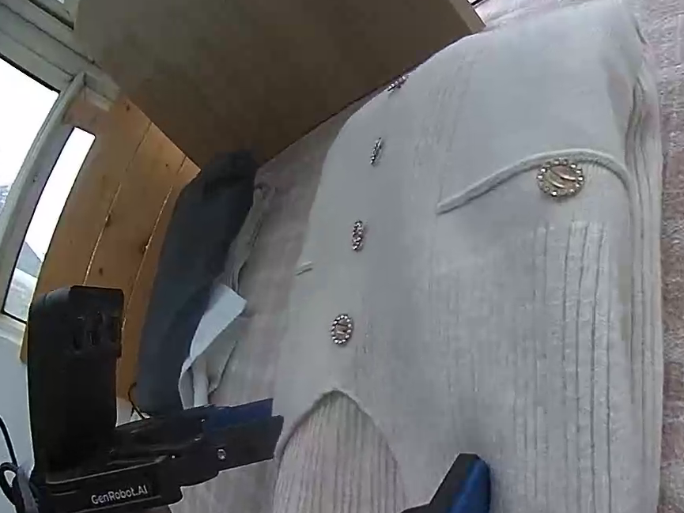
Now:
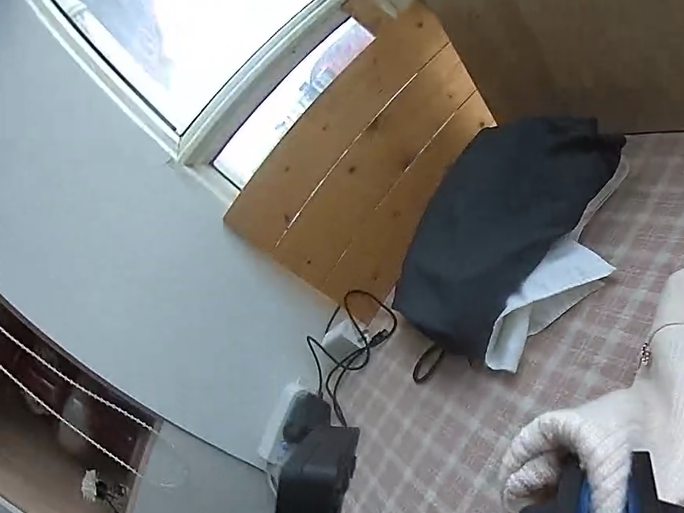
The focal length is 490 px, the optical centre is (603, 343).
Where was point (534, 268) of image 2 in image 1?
[198, 322]
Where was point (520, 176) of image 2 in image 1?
[185, 235]
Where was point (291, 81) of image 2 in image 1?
[41, 207]
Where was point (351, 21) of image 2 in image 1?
[75, 129]
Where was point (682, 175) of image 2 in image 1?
[304, 175]
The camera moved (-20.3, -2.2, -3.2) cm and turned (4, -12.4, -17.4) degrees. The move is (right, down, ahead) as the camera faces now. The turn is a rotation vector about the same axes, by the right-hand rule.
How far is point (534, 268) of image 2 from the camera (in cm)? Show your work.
Match in image 1: (198, 322)
Lens distortion: too large to triangulate
Estimated depth ≈ 42.5 cm
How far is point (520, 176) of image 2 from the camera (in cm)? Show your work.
Match in image 1: (185, 235)
Lens distortion: too large to triangulate
Estimated depth ≈ 46.3 cm
